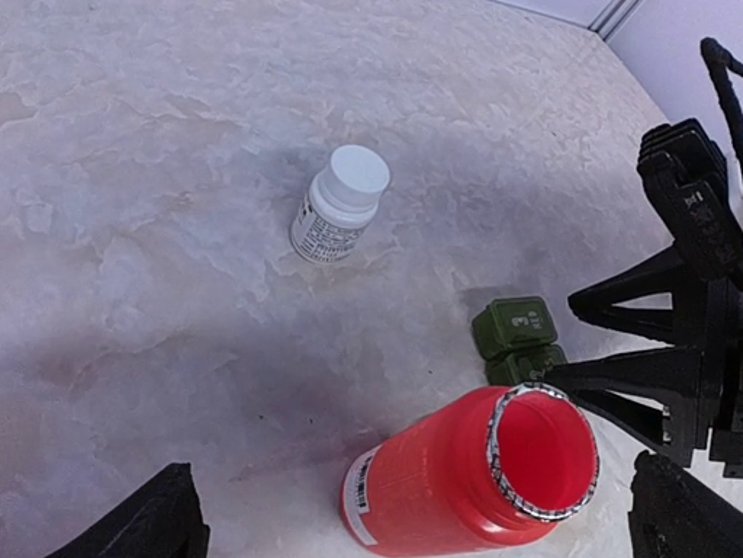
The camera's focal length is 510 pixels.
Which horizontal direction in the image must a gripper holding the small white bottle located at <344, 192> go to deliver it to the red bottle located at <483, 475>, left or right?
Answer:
right
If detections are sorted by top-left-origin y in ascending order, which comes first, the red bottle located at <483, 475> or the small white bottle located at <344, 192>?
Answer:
the small white bottle
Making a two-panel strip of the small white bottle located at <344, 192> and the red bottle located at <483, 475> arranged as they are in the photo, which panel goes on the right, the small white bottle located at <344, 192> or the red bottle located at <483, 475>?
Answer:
the red bottle
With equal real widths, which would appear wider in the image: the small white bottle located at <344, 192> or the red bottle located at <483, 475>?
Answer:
the red bottle
